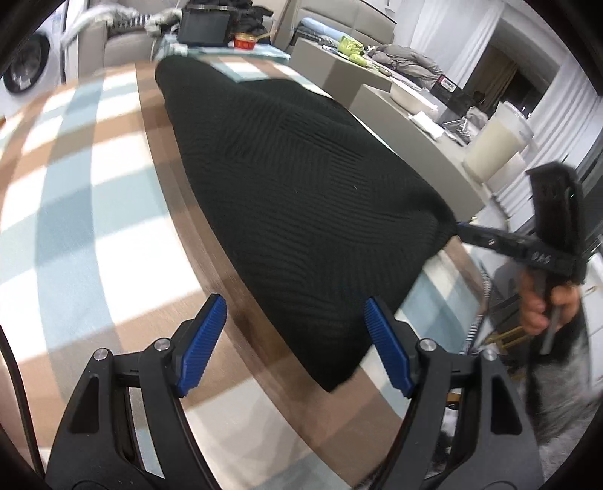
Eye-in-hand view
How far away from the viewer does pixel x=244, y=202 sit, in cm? 15.9 centimeters
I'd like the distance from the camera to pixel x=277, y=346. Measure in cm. 14.8 centimeters
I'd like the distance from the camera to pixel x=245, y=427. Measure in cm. 10.9 centimeters
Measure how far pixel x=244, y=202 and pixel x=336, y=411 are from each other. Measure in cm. 16.4 centimeters
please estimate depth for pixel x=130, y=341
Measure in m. 0.113 meters
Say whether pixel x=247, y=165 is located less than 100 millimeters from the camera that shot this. No
